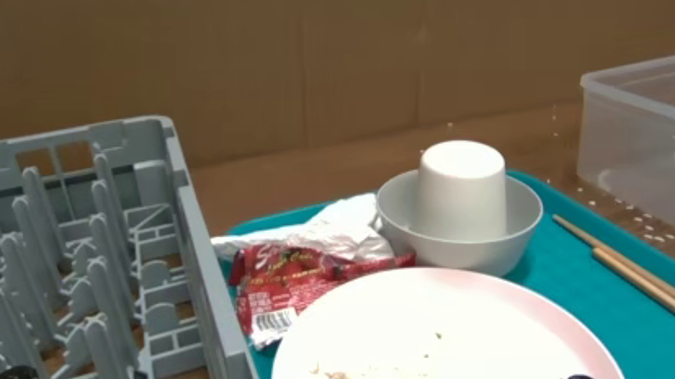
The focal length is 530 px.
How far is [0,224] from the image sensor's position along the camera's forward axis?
0.447 metres

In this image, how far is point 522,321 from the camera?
334 mm

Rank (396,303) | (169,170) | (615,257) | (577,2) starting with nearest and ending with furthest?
(396,303) < (615,257) < (169,170) < (577,2)

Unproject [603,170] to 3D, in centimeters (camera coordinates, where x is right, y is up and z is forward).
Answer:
(24.4, 1.7, 50.5)

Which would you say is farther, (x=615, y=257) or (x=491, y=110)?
(x=491, y=110)

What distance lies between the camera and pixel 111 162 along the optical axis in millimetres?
464

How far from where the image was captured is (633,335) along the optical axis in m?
0.341

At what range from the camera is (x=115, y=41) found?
528mm

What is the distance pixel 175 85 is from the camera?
0.568 meters

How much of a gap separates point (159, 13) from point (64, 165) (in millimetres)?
183

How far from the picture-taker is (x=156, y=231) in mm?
450

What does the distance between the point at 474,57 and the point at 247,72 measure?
11.14 inches

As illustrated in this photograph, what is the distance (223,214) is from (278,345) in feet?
0.664

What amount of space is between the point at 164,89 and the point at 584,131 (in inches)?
16.66

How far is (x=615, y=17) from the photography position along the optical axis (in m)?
0.713

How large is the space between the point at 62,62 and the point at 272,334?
37.3 centimetres

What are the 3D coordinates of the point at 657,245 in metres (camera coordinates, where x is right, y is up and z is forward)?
(0.250, -0.045, 0.429)

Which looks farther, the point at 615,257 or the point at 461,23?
the point at 461,23

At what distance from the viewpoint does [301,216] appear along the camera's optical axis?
0.469 m

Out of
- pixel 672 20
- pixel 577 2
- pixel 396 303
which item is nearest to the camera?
pixel 396 303

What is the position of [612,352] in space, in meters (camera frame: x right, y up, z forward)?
(0.166, -0.099, 0.329)

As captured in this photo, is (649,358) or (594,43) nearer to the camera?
(649,358)

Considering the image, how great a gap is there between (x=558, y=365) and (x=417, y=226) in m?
0.132
